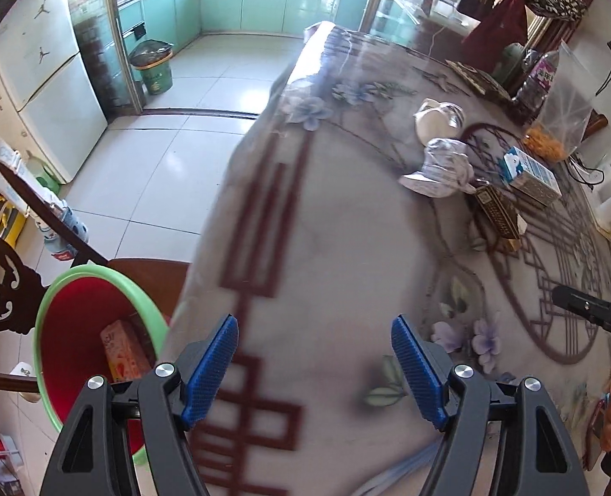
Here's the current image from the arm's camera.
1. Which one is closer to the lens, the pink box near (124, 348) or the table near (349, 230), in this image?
The table
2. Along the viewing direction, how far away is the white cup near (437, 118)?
Approx. 243 millimeters
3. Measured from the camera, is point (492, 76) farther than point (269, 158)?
Yes
